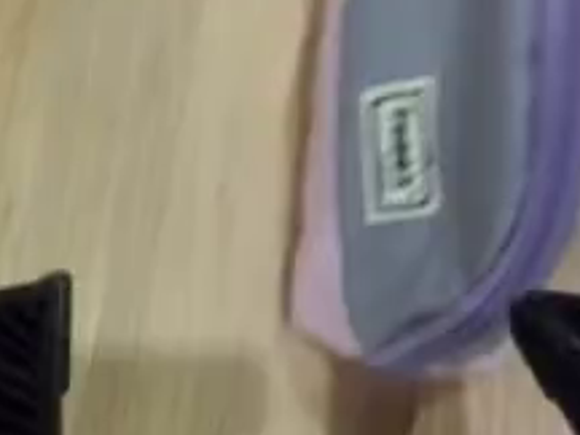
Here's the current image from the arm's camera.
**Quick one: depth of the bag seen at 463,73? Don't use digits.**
twenty-seven centimetres

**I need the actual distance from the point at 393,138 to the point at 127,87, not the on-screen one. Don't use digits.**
ten centimetres

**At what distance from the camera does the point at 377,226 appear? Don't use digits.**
twenty-nine centimetres

